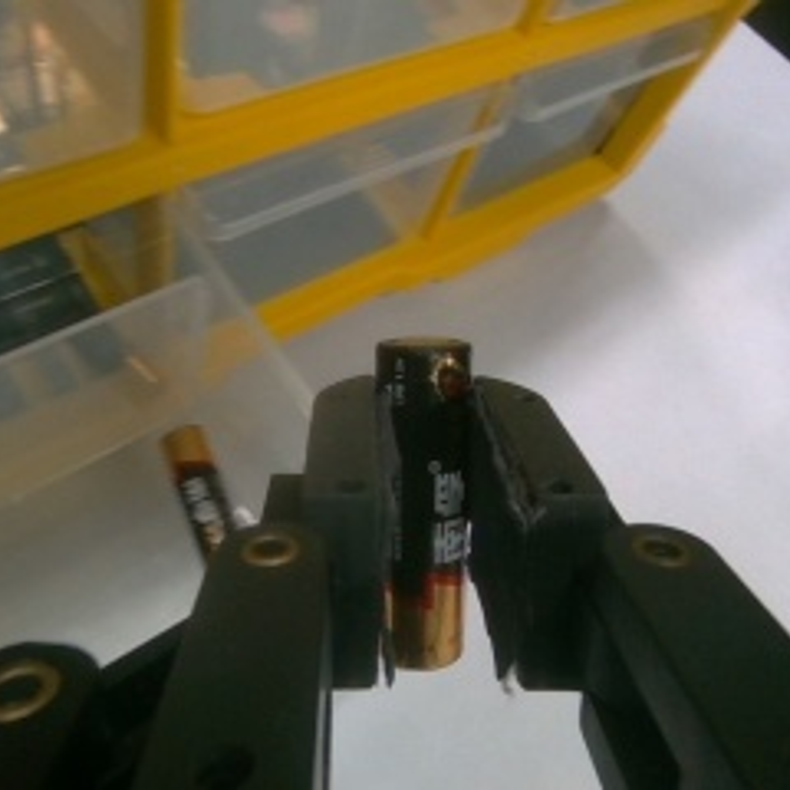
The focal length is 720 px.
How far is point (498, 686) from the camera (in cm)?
24.0
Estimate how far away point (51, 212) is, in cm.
15.3
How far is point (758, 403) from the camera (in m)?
0.336
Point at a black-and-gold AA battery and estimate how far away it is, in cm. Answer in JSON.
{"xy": [419, 363], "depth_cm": 8.9}
